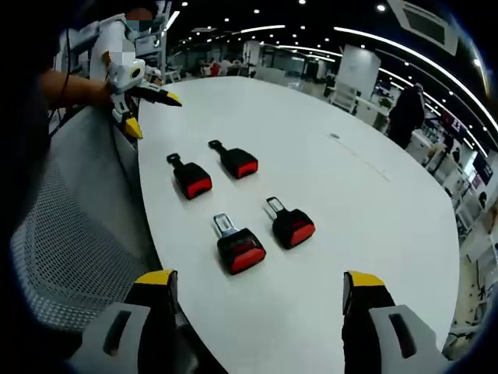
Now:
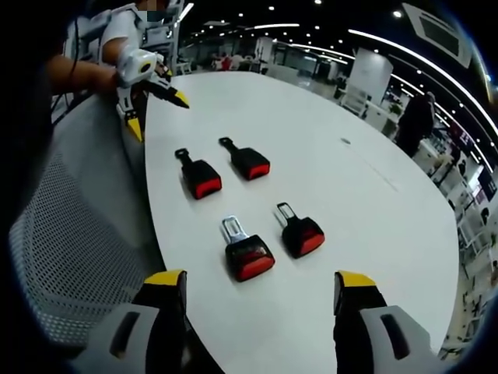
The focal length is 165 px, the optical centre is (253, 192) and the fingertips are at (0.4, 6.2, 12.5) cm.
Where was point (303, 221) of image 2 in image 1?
[292, 213]
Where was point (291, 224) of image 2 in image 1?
[280, 216]
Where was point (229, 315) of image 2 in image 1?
[223, 306]
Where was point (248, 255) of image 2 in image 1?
[239, 248]
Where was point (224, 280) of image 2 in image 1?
[217, 273]
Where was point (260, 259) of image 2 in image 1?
[250, 250]
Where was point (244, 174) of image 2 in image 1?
[233, 173]
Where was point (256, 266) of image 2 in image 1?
[247, 257]
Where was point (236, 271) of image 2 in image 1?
[228, 264]
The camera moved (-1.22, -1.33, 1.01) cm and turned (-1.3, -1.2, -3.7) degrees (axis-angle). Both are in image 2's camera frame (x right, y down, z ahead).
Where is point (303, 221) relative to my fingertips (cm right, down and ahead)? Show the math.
In image 1: (292, 213)
Lens distortion: small
Without the rotation = (292, 213) rotated by (1.3, 1.2, 3.7) degrees = (294, 212)
Parallax in x = 294 - 303 = -9 px, too small to triangulate
Estimated depth ≈ 22.6 cm
Right of the camera ≈ 7.0 cm
Down from the camera ≈ 4.2 cm
From the fingertips = (right, down, depth) - fingertips = (7.0, 4.2, 22.6) - (0.4, 6.2, 12.5) = (6.6, -2.0, 10.1) cm
If I closed now, would that point be between the fingertips? no
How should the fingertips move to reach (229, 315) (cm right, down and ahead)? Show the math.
In image 1: (223, 306)
Lens distortion: too large to triangulate
Estimated depth ≈ 15.8 cm
Right of the camera ≈ -3.0 cm
Down from the camera ≈ 14.8 cm
From the fingertips = (right, down, depth) - fingertips = (-3.0, 14.8, 15.8) - (0.4, 6.2, 12.5) = (-3.4, 8.6, 3.3) cm
If I closed now, would that point be between the fingertips? no
